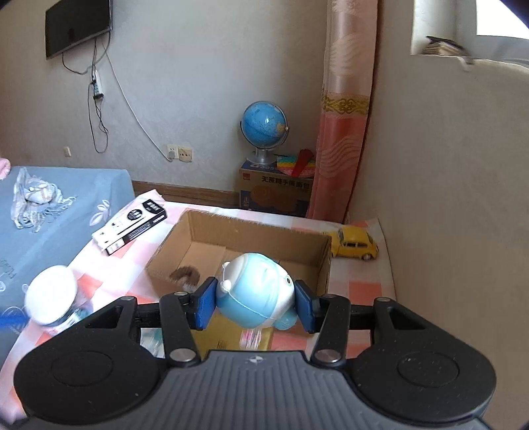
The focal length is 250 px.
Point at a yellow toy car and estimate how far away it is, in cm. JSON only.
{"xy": [351, 240], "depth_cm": 39.2}
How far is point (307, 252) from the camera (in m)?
0.373
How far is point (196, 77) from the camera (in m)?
1.055
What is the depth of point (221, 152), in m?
1.306
